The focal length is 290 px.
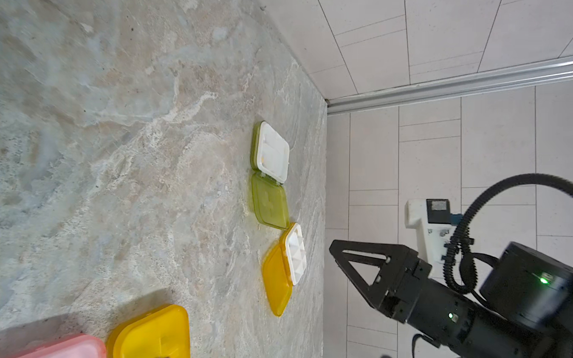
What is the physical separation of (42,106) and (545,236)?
0.801 metres

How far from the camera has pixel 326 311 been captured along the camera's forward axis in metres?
0.742

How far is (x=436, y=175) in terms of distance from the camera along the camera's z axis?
26.96 inches

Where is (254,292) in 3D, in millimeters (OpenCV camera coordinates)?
(-47, 152, 389)

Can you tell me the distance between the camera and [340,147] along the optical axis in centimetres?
78.2

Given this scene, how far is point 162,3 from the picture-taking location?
0.269m

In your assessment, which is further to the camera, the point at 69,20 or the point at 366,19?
the point at 366,19

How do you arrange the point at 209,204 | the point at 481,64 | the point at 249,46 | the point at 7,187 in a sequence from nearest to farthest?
1. the point at 7,187
2. the point at 209,204
3. the point at 249,46
4. the point at 481,64

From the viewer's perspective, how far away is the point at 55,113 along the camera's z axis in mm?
179

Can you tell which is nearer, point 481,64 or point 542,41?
point 542,41

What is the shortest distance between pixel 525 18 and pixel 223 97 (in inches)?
20.00

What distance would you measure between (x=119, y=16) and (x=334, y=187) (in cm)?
62.6

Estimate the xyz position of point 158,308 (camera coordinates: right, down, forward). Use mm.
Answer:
(-114, 108, 239)

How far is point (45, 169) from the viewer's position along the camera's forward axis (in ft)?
0.560

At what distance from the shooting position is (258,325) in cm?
39.8

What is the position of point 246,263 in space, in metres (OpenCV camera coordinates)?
(-0.055, 0.108, 0.375)

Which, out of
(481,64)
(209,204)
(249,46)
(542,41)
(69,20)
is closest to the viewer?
(69,20)

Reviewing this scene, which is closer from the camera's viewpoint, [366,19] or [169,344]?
[169,344]

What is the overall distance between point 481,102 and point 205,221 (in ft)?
2.158

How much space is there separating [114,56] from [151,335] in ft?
0.676

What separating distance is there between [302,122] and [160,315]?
0.436 m

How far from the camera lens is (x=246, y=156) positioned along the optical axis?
1.272 feet

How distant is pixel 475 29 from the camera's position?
52.7cm
